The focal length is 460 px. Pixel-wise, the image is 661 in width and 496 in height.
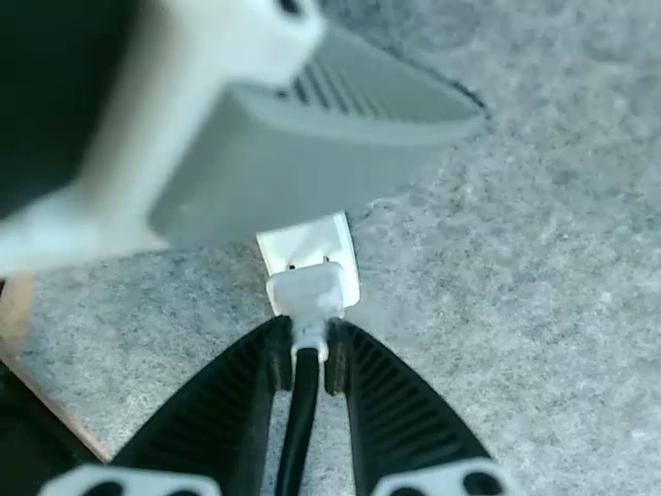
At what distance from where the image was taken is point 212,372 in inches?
4.03

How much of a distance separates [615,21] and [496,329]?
4.55 inches

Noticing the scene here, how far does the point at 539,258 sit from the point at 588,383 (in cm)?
6.4

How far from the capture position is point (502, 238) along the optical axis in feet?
0.57

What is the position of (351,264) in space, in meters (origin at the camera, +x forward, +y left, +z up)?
(0.156, -0.003, -0.005)

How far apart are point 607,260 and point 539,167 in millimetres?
48

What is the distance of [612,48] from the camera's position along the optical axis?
15.3 centimetres

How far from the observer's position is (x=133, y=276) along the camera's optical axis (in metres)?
0.17

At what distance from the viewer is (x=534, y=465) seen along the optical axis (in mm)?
212

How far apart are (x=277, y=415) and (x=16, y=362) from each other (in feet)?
0.34

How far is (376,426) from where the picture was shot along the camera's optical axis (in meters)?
0.09

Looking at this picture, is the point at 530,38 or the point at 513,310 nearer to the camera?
the point at 530,38

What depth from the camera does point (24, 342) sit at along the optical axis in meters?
0.18

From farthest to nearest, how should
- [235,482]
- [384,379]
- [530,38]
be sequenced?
[530,38] > [384,379] > [235,482]

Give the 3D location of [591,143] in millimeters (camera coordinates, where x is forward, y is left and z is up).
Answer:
(164, -87, 37)

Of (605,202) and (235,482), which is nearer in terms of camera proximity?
(235,482)

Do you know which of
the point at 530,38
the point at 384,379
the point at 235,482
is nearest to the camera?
the point at 235,482

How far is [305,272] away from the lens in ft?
0.46

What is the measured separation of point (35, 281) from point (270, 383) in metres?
0.11

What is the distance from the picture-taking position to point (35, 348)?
0.582ft

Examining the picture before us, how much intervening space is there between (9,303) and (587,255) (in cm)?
21.5

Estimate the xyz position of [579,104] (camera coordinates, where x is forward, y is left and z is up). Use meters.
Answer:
(0.159, -0.081, 0.049)
